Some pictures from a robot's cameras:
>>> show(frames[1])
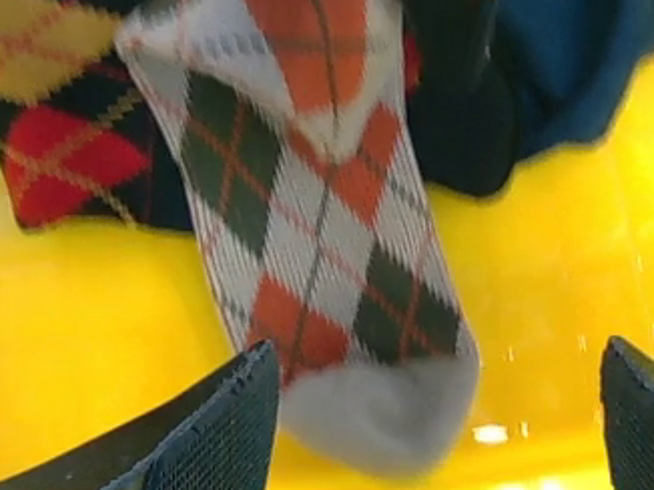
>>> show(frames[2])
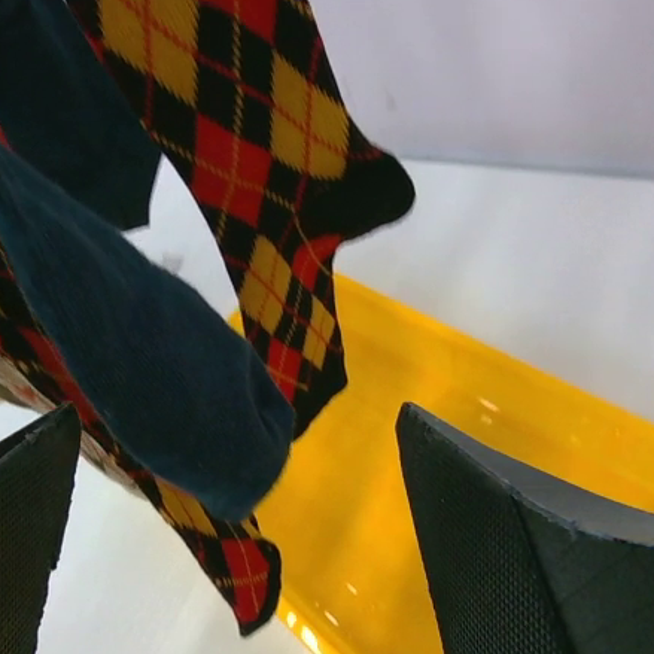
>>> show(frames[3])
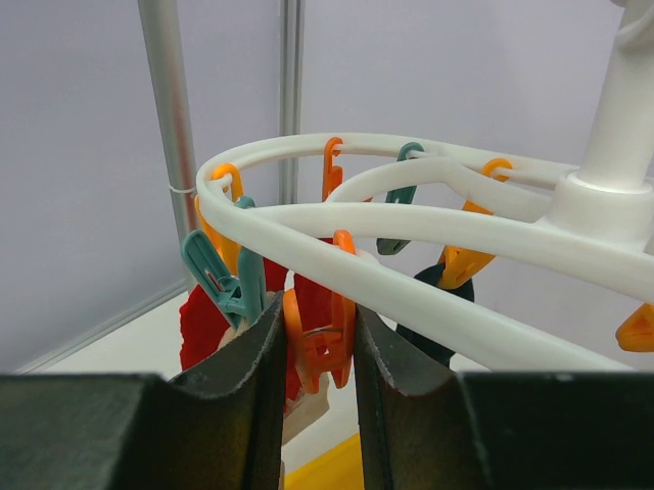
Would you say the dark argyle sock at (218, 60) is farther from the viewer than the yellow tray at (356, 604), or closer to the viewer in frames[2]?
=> closer
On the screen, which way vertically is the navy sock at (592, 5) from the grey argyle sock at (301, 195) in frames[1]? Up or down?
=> up
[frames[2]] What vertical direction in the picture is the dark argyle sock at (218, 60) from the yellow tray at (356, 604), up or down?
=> up
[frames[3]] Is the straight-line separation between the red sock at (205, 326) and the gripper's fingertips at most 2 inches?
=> no
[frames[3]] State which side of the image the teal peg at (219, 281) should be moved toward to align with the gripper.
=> right
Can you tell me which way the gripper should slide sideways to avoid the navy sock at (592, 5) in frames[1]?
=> left
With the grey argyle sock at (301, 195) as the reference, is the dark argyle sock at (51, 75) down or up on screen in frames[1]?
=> up
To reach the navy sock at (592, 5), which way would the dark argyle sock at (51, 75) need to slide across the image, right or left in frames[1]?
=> right
